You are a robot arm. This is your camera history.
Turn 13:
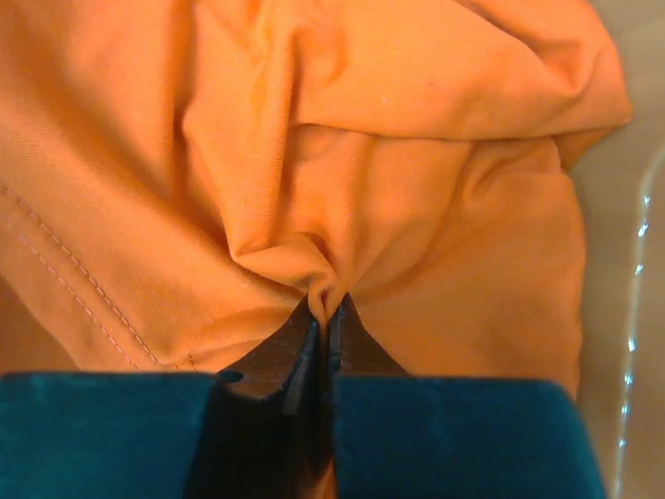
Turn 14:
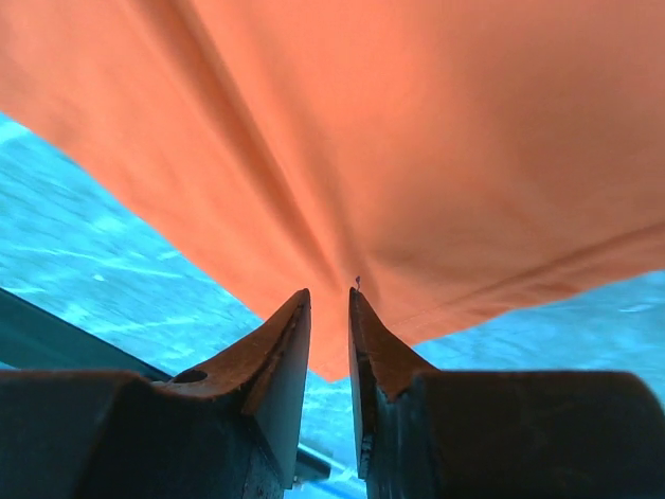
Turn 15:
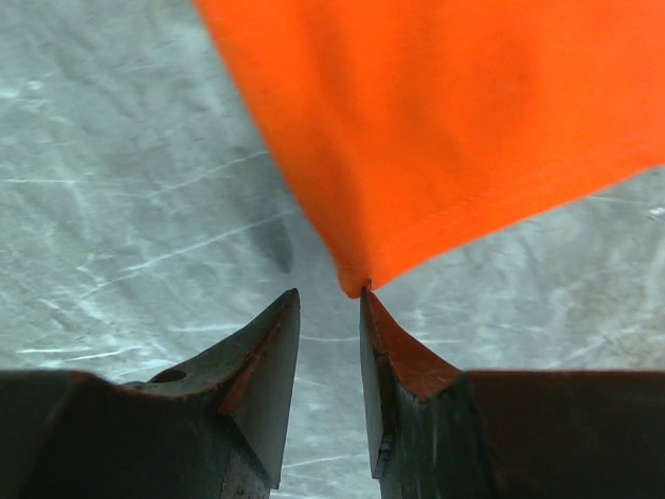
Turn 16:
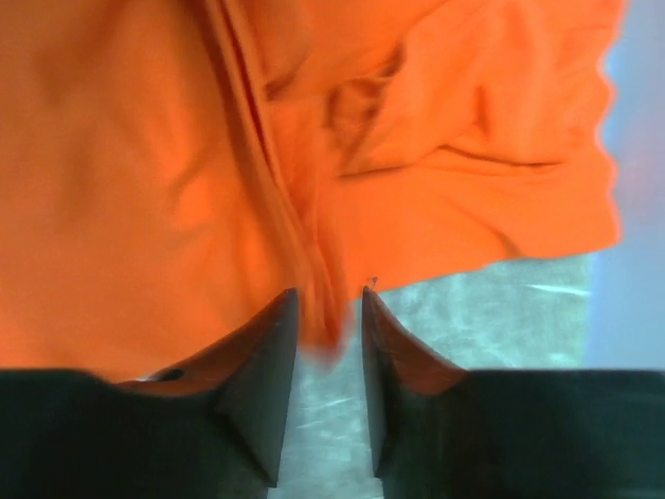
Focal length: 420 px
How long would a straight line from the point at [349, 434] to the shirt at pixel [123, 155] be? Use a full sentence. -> As the crow flies, the point at [349, 434] to the shirt at pixel [123, 155] is 196 millimeters.
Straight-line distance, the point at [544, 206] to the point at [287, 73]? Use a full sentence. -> From the point at [544, 206] to the point at [287, 73] it is 173 millimeters.
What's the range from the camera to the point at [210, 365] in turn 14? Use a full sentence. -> The point at [210, 365] in turn 14 appears at a camera distance of 84 millimeters.
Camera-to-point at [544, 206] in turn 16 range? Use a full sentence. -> Looking through the camera, the point at [544, 206] in turn 16 is about 249 millimeters away.
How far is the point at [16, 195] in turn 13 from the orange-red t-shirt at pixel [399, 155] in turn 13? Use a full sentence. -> The point at [16, 195] in turn 13 and the orange-red t-shirt at pixel [399, 155] in turn 13 are 127 millimeters apart.
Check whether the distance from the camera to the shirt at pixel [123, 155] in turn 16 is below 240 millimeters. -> yes
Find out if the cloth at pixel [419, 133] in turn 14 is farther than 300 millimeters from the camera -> no
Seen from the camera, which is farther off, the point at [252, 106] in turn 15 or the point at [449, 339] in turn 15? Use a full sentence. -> Of the point at [252, 106] in turn 15 and the point at [449, 339] in turn 15, the one with the larger depth is the point at [449, 339] in turn 15.
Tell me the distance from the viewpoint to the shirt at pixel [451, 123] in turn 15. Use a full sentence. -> The camera's distance to the shirt at pixel [451, 123] in turn 15 comes out to 123 millimeters.
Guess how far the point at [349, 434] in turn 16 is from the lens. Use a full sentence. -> The range from the camera to the point at [349, 434] in turn 16 is 252 millimeters.
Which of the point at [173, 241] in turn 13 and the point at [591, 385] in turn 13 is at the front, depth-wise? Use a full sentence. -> Of the point at [173, 241] in turn 13 and the point at [591, 385] in turn 13, the camera is closer to the point at [173, 241] in turn 13.
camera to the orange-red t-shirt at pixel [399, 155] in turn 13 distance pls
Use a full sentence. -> The z-distance from the camera to the orange-red t-shirt at pixel [399, 155] in turn 13 is 140 millimeters.
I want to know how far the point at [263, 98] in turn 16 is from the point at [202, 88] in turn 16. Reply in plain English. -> Straight-line distance, the point at [263, 98] in turn 16 to the point at [202, 88] in turn 16: 24 millimeters.
